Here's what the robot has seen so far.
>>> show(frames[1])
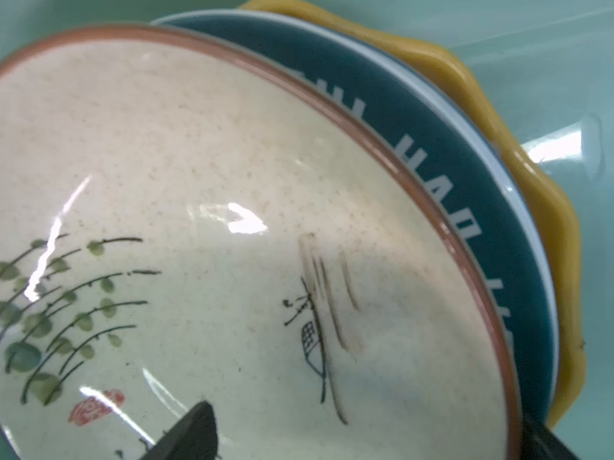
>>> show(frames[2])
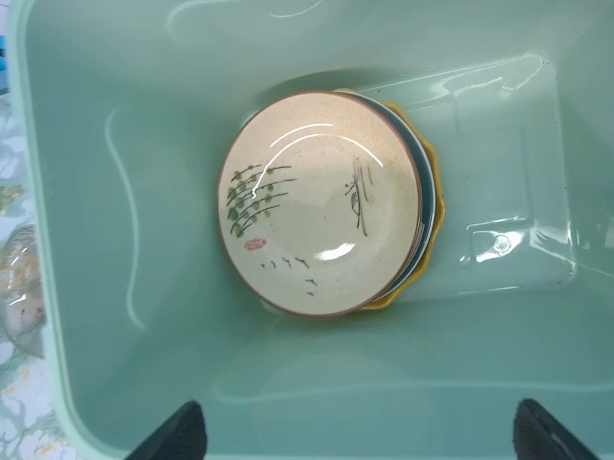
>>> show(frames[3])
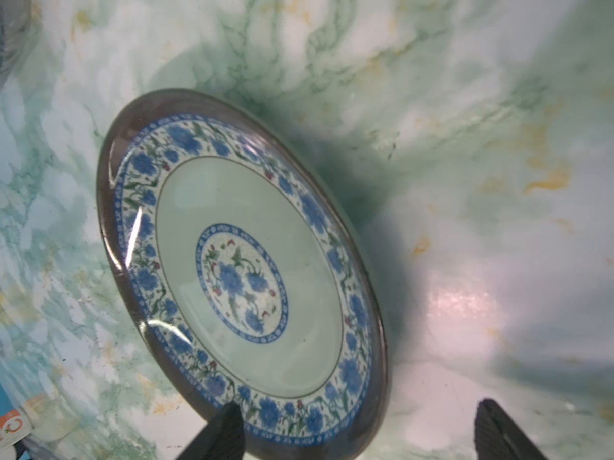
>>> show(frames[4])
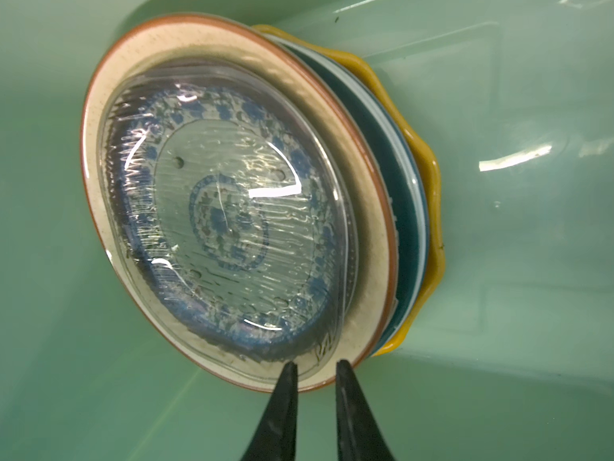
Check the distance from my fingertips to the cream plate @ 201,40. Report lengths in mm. Approximately 117 mm
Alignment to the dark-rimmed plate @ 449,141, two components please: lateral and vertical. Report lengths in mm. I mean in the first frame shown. 22 mm to the right, 70 mm up
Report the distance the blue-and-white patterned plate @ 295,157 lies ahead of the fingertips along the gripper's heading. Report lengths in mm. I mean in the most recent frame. Approximately 37 mm
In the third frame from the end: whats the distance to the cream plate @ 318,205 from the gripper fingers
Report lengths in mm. Approximately 210 mm
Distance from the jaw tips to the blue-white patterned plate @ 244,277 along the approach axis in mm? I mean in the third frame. Approximately 55 mm
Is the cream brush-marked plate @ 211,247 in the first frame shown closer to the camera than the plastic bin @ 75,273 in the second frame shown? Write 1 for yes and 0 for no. 1
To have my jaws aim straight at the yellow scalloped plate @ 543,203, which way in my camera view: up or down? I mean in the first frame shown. Up
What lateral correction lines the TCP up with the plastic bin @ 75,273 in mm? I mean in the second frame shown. 148 mm to the left
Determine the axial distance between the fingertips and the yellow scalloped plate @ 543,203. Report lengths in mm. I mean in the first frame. Approximately 19 mm
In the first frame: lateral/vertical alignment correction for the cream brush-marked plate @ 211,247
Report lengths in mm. 39 mm to the left, 41 mm up
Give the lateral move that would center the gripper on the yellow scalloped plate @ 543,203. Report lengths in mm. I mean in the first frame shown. 49 mm to the right
